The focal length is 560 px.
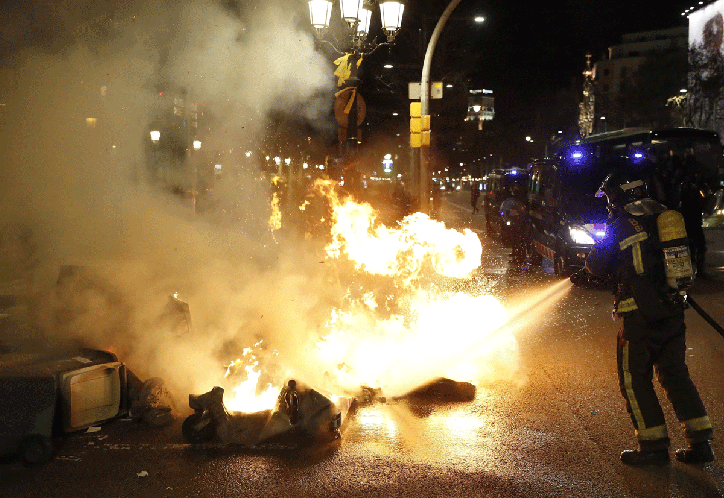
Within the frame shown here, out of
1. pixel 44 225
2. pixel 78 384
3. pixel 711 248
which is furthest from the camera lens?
pixel 711 248

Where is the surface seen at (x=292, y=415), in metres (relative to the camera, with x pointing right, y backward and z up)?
(-0.49, -3.95, -1.17)

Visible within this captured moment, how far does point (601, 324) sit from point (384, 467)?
503 cm

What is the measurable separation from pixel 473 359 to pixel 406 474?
94.3 inches

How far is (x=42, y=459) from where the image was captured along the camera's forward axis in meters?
3.69

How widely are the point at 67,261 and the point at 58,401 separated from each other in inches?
104

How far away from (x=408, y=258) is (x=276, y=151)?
5.32 meters

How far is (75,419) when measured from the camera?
4.09m

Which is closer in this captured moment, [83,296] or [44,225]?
[83,296]

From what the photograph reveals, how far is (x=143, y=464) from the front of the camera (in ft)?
12.2

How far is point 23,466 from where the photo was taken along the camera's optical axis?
3670mm

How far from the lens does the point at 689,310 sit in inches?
325

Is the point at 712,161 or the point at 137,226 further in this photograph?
the point at 712,161

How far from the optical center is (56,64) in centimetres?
578

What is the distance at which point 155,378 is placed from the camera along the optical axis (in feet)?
15.0

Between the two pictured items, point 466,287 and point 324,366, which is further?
point 466,287

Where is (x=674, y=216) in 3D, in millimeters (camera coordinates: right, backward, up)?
(2108, -3779, 222)

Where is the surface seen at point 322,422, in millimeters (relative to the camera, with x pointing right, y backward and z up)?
(-279, -3955, -1223)

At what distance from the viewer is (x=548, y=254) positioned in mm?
11023

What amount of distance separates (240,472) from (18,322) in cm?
515

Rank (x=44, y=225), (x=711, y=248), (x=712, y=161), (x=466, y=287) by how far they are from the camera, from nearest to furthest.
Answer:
(x=44, y=225)
(x=466, y=287)
(x=711, y=248)
(x=712, y=161)

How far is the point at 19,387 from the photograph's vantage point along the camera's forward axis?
3703 mm

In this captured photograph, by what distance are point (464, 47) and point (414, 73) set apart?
2.82 m
